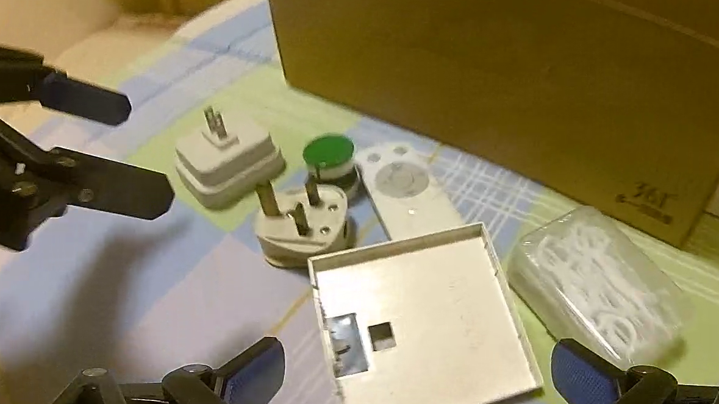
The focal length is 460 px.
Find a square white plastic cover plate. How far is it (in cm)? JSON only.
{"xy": [424, 336], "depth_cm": 20.0}
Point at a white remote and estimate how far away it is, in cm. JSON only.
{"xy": [411, 202], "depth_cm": 25.0}
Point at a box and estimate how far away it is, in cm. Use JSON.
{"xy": [594, 61], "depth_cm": 20.0}
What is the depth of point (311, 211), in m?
0.239
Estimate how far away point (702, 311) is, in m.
0.214
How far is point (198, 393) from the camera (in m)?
0.079
